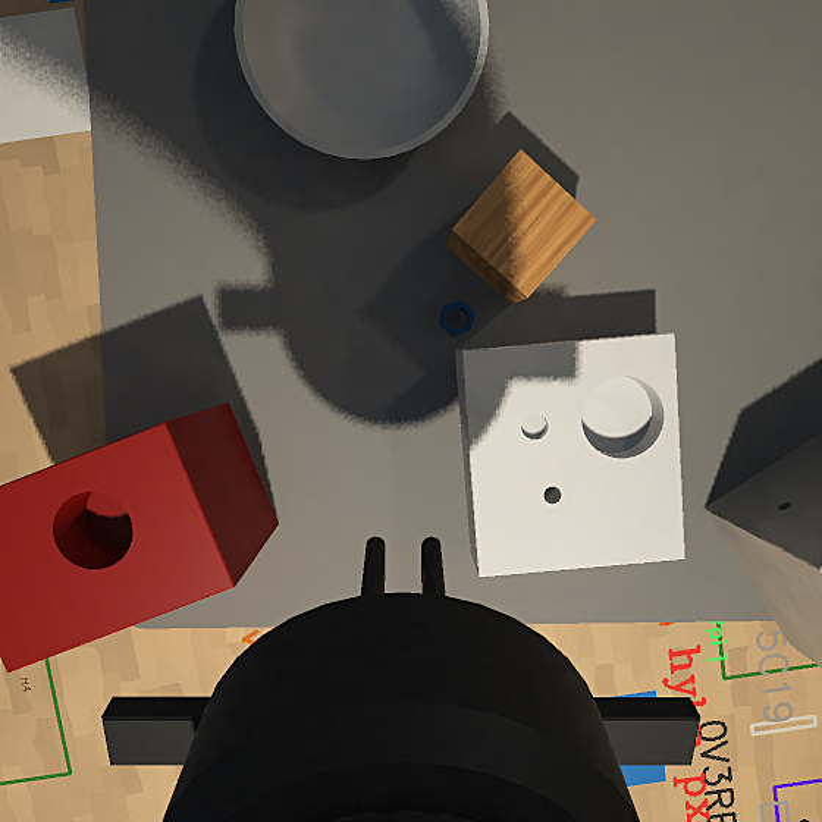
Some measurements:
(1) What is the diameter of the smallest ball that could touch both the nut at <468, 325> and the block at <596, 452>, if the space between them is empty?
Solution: around 6 mm
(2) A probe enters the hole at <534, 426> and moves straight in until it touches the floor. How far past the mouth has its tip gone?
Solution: around 4 mm
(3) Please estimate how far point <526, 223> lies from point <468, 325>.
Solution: around 48 mm
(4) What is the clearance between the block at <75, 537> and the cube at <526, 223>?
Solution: around 110 mm
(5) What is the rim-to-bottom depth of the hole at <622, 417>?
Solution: around 12 mm
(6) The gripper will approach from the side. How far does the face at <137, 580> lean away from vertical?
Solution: around 90°
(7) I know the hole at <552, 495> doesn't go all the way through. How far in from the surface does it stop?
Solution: around 13 mm
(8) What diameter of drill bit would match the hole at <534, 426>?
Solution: around 10 mm
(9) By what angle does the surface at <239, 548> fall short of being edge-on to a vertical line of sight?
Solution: around 0°
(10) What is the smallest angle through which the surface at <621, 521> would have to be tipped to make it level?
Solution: around 0°
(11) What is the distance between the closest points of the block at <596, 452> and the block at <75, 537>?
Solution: around 80 mm
